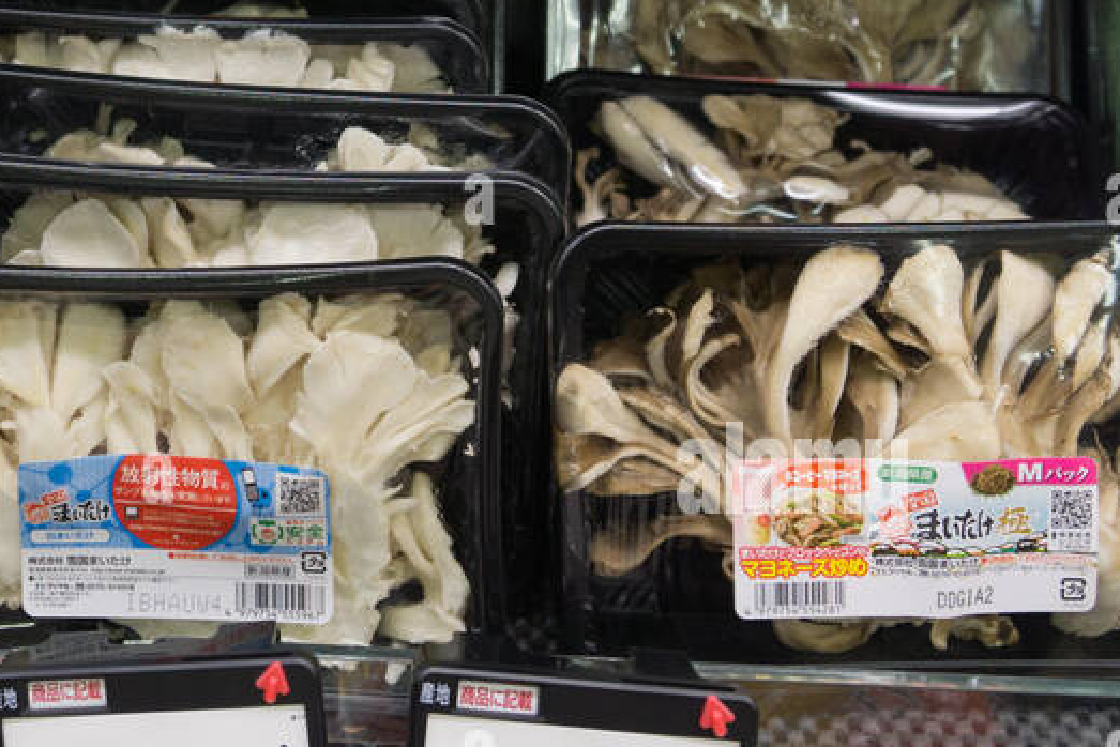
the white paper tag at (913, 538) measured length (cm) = 9.7
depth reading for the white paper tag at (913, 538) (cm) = 74.1
